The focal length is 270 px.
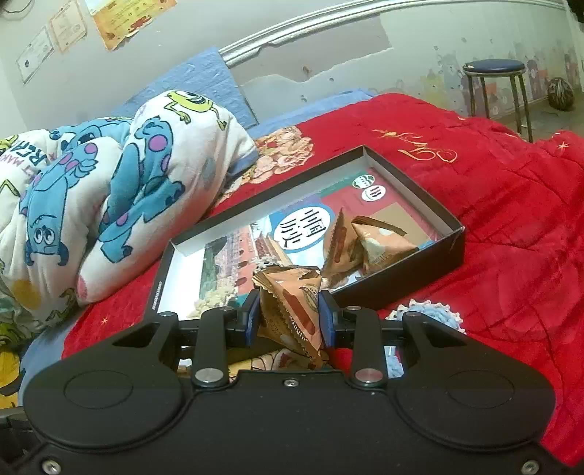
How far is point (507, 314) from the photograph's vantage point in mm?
143

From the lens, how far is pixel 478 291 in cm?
17.0

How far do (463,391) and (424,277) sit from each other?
0.165m

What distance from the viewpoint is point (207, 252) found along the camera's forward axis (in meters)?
0.380

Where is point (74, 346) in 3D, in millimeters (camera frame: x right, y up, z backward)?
(-371, -199, -323)

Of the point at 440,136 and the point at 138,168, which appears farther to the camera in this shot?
the point at 138,168

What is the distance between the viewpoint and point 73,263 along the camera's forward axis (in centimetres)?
41.1

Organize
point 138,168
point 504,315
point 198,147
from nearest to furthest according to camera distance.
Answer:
point 504,315 < point 138,168 < point 198,147

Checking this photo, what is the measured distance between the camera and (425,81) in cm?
108.4

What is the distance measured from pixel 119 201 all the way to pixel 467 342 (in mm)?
513

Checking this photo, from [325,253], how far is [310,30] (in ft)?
3.681

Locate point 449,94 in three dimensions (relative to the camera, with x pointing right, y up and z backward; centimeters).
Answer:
(83.6, 71.2, -112.1)

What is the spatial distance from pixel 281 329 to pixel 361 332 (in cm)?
6.3

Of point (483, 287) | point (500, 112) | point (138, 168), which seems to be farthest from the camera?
point (500, 112)

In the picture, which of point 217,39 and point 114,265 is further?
point 217,39

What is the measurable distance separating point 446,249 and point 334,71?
1120mm

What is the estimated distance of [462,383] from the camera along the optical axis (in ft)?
0.151

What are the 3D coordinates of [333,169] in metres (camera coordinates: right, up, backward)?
(0.060, 0.084, -0.369)

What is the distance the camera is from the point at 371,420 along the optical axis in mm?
42

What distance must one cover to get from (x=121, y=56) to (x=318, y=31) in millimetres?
892

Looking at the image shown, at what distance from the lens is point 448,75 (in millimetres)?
1065

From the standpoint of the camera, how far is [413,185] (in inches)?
9.86

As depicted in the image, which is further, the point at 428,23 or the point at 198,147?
the point at 428,23
